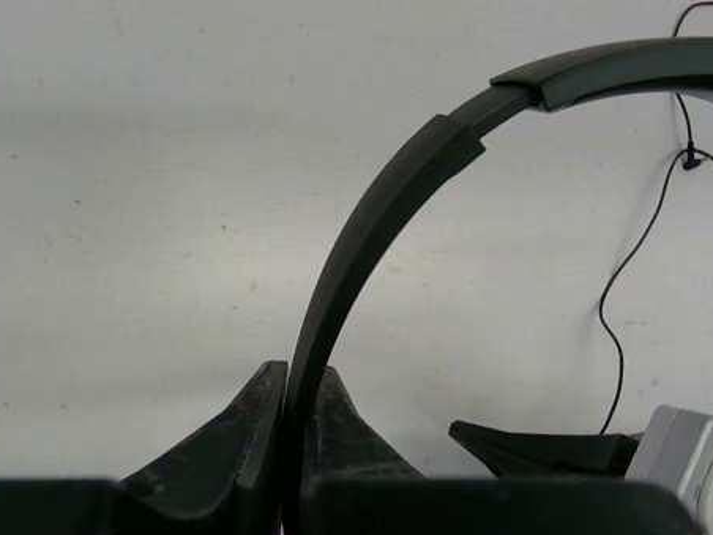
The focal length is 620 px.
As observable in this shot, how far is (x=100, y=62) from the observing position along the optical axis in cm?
41.1

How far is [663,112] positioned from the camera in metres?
0.542

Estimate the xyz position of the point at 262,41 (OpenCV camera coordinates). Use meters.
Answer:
(-0.067, -0.160, 0.447)

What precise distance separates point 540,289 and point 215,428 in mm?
421

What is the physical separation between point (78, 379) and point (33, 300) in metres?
0.057

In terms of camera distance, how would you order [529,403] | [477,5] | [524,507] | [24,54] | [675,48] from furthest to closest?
1. [477,5]
2. [529,403]
3. [24,54]
4. [675,48]
5. [524,507]

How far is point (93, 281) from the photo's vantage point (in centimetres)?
39.2

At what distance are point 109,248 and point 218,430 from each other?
1.092 feet

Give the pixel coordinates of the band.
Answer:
[366, 239]

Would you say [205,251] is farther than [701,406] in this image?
No

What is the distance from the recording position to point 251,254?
1.393 ft

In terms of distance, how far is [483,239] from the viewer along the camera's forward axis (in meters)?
0.478

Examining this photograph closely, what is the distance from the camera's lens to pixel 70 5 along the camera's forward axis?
411 mm

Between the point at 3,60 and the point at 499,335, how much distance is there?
39.0cm

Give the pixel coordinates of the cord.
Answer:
(601, 305)

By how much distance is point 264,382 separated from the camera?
12.4 centimetres

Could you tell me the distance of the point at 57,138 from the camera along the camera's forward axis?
0.397 metres

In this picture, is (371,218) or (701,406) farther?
(701,406)

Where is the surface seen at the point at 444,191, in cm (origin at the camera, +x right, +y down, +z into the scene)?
(6.5, -5.6, 47.3)
